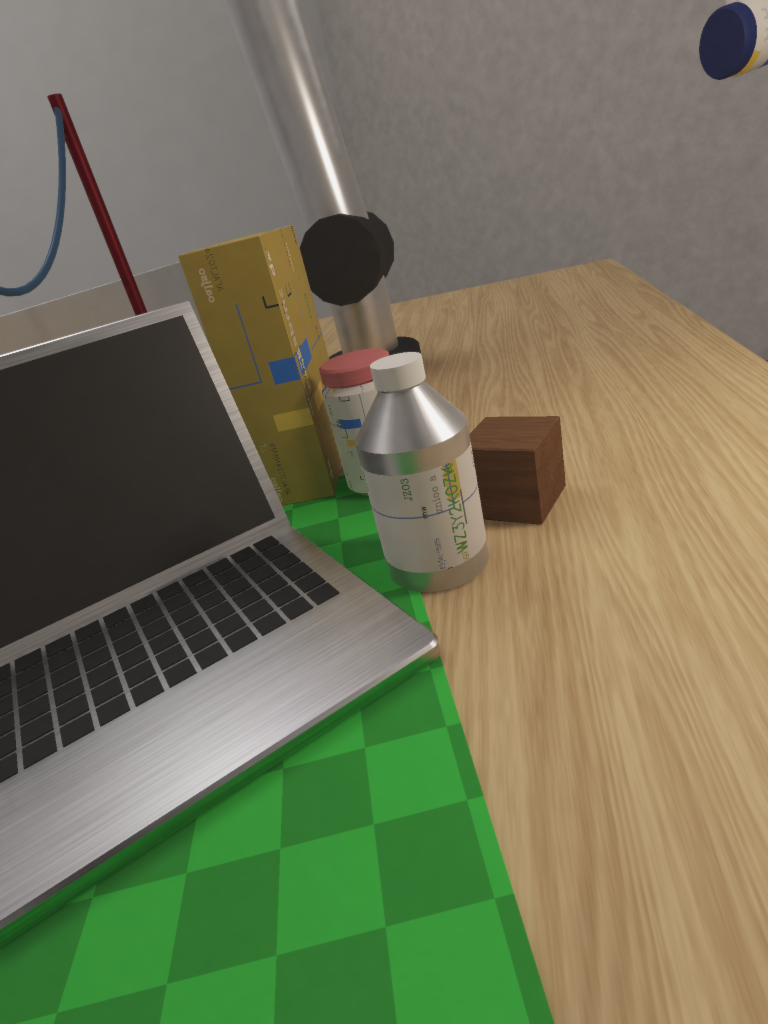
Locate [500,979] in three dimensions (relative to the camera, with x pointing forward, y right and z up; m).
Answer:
(0.187, 0.037, -0.148)

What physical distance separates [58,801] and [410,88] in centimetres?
435.9

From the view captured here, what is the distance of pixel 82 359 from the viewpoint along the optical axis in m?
0.41

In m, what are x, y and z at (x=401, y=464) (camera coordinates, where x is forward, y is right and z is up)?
(0.332, 0.010, 0.027)

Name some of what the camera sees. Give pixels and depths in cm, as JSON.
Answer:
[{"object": "cube", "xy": [518, 467], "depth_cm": 40.1}, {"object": "jar", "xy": [735, 39], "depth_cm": 59.1}]

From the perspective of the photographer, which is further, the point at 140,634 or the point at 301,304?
the point at 301,304

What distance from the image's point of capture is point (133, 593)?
16.64 inches

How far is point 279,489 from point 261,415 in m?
0.07

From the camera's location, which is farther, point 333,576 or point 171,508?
point 171,508

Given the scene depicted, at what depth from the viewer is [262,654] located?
33.6cm

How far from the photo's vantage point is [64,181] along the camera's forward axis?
0.64m

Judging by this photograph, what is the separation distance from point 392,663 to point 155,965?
153 millimetres

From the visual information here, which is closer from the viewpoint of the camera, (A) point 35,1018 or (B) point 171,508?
(A) point 35,1018

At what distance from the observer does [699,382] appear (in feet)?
1.89

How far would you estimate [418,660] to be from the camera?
31.0 centimetres

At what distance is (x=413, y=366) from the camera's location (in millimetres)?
328

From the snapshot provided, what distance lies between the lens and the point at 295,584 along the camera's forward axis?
0.39 m

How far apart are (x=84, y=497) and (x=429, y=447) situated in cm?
24.7
